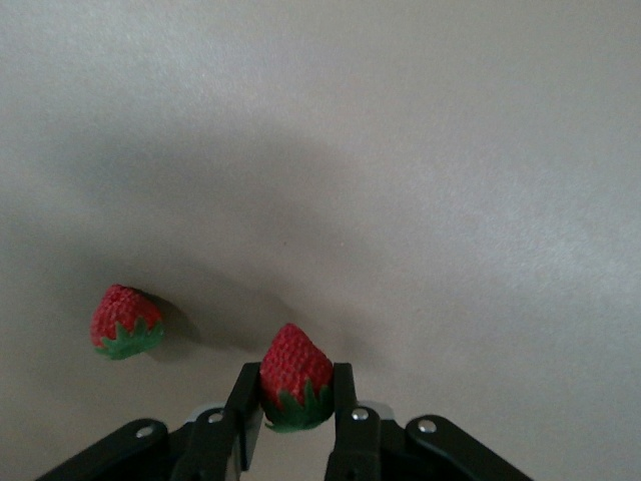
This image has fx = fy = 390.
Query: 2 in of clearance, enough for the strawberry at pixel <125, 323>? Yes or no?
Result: Yes.
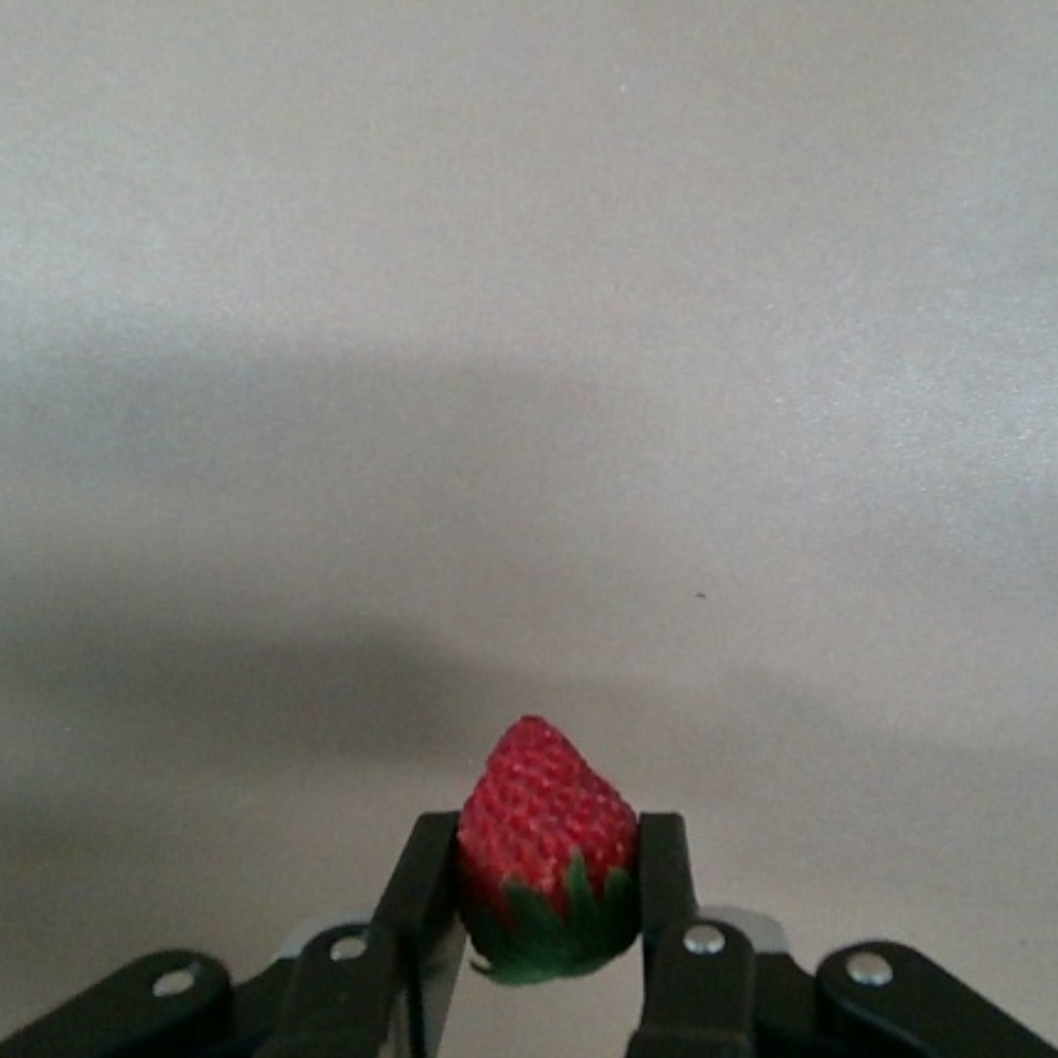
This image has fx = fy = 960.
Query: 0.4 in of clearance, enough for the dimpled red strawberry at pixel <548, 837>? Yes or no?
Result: No.
